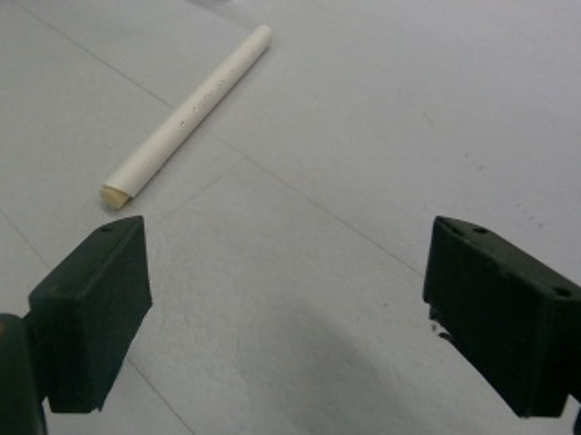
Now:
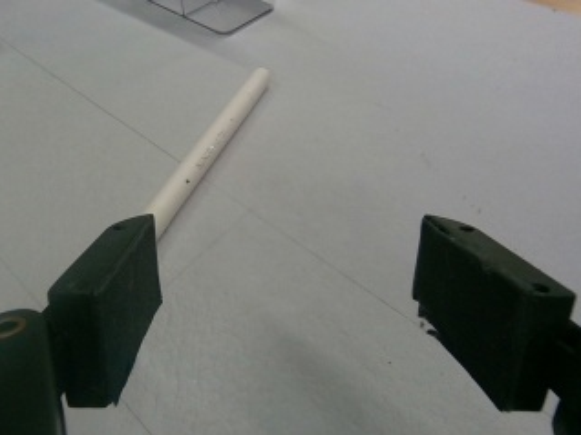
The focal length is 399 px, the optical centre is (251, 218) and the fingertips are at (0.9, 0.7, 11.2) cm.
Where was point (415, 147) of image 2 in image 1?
[417, 107]
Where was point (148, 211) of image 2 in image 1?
[139, 156]
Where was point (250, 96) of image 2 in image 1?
[251, 52]
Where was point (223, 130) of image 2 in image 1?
[222, 80]
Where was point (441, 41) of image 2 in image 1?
[445, 11]
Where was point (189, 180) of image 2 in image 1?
[184, 122]
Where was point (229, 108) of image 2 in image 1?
[229, 60]
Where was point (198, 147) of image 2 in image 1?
[195, 94]
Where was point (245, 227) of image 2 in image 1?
[241, 172]
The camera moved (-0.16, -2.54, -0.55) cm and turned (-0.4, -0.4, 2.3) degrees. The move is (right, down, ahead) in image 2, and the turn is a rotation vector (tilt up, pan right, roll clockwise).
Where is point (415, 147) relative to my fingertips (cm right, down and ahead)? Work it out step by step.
In image 1: (417, 107)
Lens distortion: small
Corrected for the turn = (417, 107) rotated by (0.4, 0.4, -2.3) degrees = (416, 97)
Shift in y = 97 - 147 = -50 px
Pixels from centre = 97 - 218 = -121 px
Depth = (focal length · move down - pixels from centre · move ahead) / shift = (399 · (-2.54) - (-121) · (-0.55)) / (-50) = (-1013.46 - 66.55) / (-50) = -1080.01 / (-50) = 21.6 cm
Right of the camera = (x - centre x) · depth / focal length = (415 - 251) · 21.6 / 399 = 8.9 cm
Down from the camera = (y - centre y) · depth / focal length = (147 - 218) · 21.6 / 399 = -3.8 cm
From the fingertips = (right, down, depth) - fingertips = (8.9, -3.8, 21.6) - (0.9, 0.7, 11.2) = (8.0, -4.5, 10.4) cm
Between the fingers? no
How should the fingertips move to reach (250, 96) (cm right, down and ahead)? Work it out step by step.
In image 1: (251, 52)
Lens distortion: small
Corrected for the turn = (251, 52) rotated by (0.4, 0.4, -2.3) degrees = (247, 49)
Shift in y = 49 - 96 = -47 px
Pixels from centre = 49 - 218 = -169 px
Depth = (focal length · move down - pixels from centre · move ahead) / shift = (399 · (-2.54) - (-169) · (-0.55)) / (-47) = (-1013.46 - 92.95) / (-47) = -1106.41 / (-47) = 23.5 cm
Right of the camera = (x - centre x) · depth / focal length = (250 - 251) · 23.5 / 399 = -0.1 cm
Down from the camera = (y - centre y) · depth / focal length = (96 - 218) · 23.5 / 399 = -7.2 cm
From the fingertips = (right, down, depth) - fingertips = (-0.1, -7.2, 23.5) - (0.9, 0.7, 11.2) = (-1.0, -7.9, 12.3) cm
Between the fingers? no
